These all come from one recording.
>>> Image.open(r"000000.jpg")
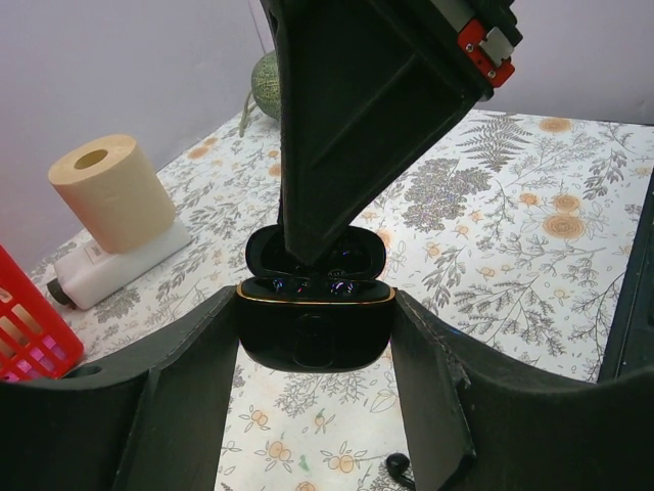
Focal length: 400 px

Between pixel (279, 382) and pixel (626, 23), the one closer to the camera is pixel (279, 382).
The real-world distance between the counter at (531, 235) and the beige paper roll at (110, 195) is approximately 470 mm.
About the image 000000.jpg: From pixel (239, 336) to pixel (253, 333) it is 8 mm.
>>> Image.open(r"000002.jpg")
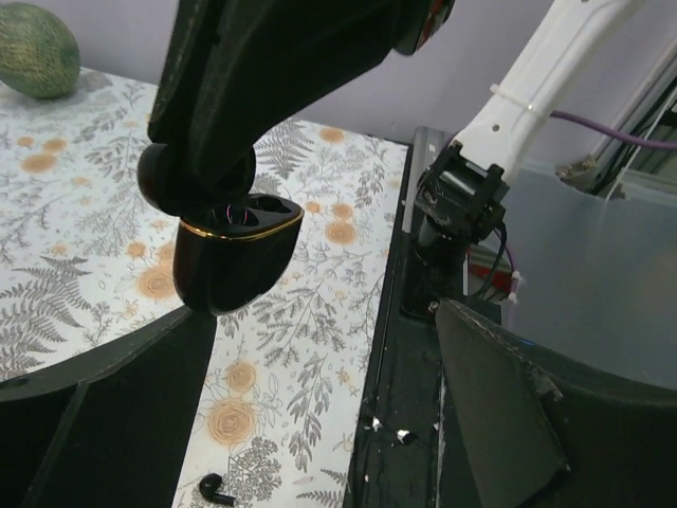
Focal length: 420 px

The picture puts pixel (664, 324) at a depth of 503 mm.
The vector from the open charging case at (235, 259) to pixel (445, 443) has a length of 334 mm.
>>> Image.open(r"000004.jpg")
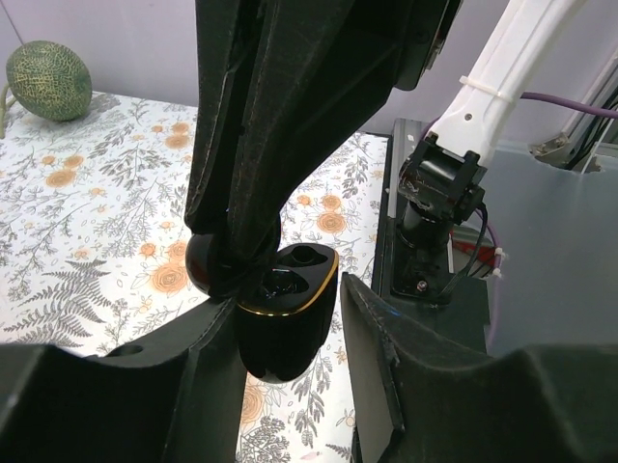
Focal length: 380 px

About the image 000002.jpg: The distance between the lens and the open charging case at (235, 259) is 112 mm.
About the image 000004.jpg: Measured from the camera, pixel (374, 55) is 110 mm away.
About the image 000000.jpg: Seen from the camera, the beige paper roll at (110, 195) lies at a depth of 448 mm.
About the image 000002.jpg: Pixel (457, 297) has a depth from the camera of 480 mm.
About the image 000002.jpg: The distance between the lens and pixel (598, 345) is 468 mm.
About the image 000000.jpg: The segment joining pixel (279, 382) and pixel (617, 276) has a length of 337 mm.
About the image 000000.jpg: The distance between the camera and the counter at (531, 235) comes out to 436 mm.
